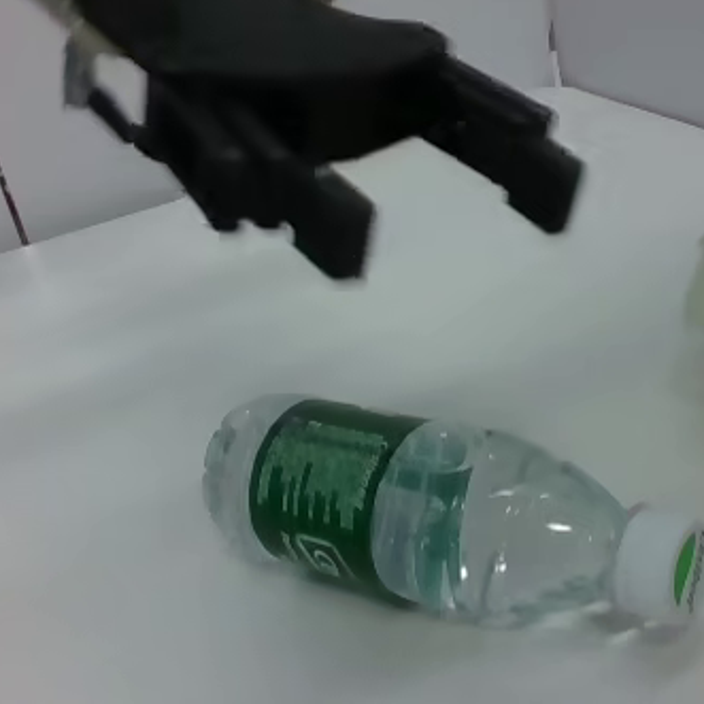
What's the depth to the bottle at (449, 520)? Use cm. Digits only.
39.6

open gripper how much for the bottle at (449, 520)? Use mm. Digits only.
61

